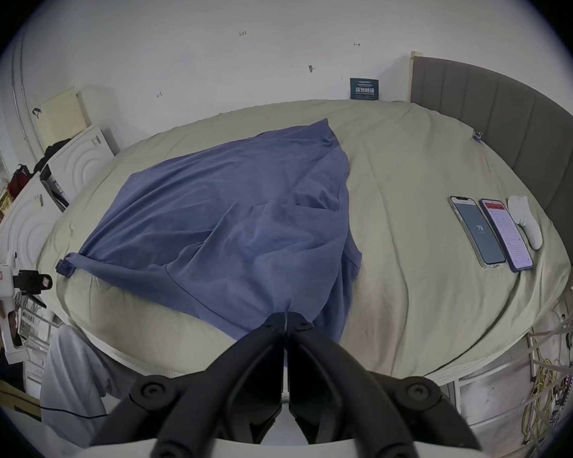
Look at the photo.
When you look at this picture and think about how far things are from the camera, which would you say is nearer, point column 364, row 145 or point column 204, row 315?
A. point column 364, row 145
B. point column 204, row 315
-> B. point column 204, row 315
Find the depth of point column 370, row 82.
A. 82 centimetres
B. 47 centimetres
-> A. 82 centimetres
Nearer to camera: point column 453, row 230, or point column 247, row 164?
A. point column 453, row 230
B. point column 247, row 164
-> A. point column 453, row 230
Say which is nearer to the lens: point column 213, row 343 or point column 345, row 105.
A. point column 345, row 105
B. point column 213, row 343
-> B. point column 213, row 343
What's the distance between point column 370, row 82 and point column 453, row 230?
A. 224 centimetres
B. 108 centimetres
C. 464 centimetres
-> B. 108 centimetres
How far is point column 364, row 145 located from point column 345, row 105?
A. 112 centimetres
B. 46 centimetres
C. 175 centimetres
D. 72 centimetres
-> B. 46 centimetres
